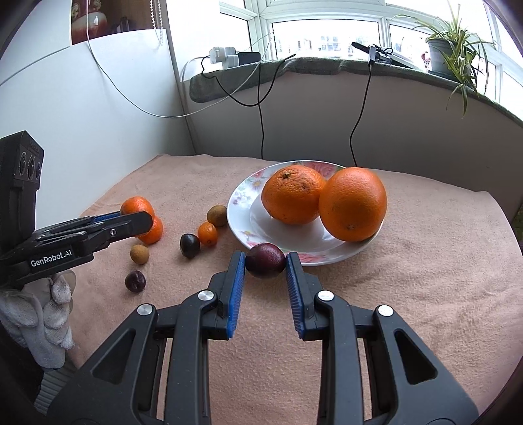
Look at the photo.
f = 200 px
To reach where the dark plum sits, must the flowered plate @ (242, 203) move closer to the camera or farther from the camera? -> Closer
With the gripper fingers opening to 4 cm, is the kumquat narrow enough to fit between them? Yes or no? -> Yes
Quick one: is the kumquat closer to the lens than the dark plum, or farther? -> Farther
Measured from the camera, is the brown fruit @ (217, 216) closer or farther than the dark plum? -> Farther
